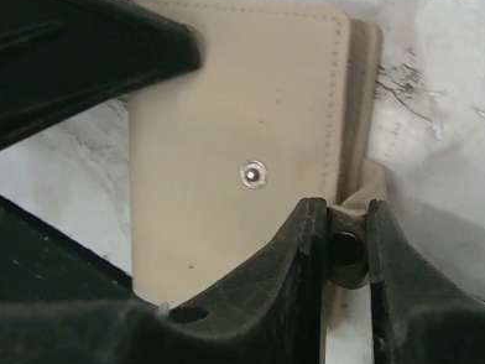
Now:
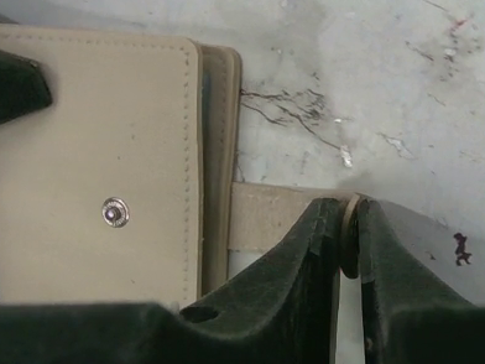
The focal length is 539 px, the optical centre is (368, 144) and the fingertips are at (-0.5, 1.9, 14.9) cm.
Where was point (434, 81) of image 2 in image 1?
out of view
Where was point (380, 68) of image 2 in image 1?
[475, 44]
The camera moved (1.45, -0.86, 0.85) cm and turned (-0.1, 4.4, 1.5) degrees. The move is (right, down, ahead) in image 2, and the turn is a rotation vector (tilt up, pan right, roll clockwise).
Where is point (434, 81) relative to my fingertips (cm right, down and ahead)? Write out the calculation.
Match in image 1: out of view, so can't triangulate
Estimated depth ≈ 14.1 cm
Right of the camera = (x − centre x) × depth / focal length = (434 − 368) × 14.1 / 539 = 1.7 cm
Down from the camera = (y − centre y) × depth / focal length = (81 − 144) × 14.1 / 539 = -1.6 cm
Offset = (right, down, depth) − fingertips = (1.7, -1.6, 14.1) − (-0.5, 1.9, 14.9) = (2.2, -3.5, -0.8) cm
Would closing now pinch that exact spot? no
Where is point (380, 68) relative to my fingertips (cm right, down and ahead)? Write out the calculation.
Match in image 1: (475, 44)
Lens distortion: small
Without the rotation = (475, 44) rotated by (0.1, -4.4, -1.5) degrees = (430, 42)
Shift in x = 430 − 380 = 50 px
Pixels from centre = 430 − 368 = 62 px
Depth = (focal length × move right − pixels from centre × move ahead) / shift = (539 × 1.45 − 62 × 0.85) / 50 = (781.55 − 52.7) / 50 = 728.85 / 50 = 14.6 cm
Right of the camera = (x − centre x) × depth / focal length = (380 − 368) × 14.6 / 539 = 0.3 cm
Down from the camera = (y − centre y) × depth / focal length = (68 − 144) × 14.6 / 539 = -2.1 cm
Offset = (right, down, depth) − fingertips = (0.3, -2.1, 14.6) − (-0.5, 1.9, 14.9) = (0.8, -4.0, -0.3) cm
Would closing now pinch that exact spot? no
